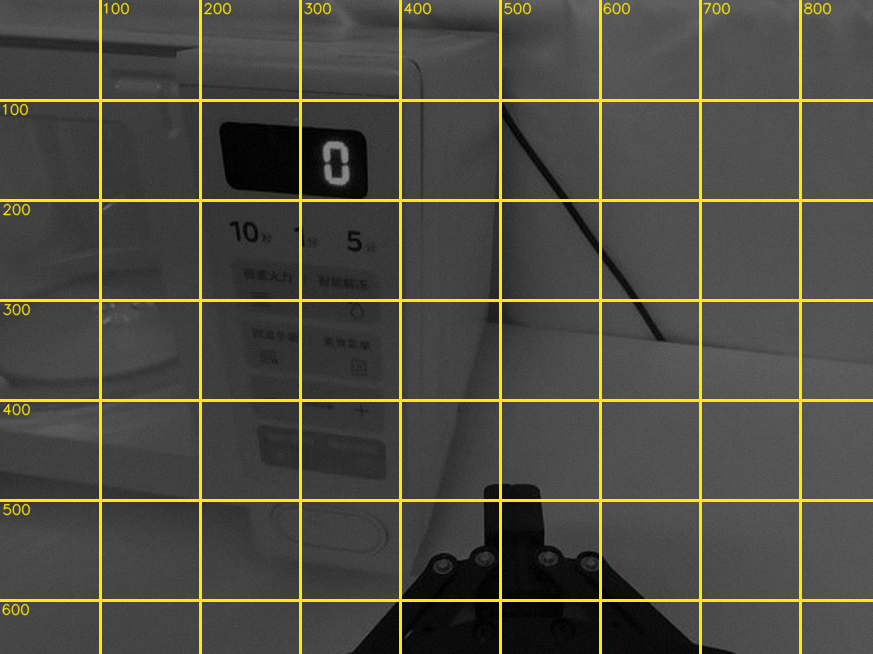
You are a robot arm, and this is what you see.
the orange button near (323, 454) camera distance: 26.5 centimetres
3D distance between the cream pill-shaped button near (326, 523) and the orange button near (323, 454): 4.4 centimetres
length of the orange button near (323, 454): 5.9 centimetres
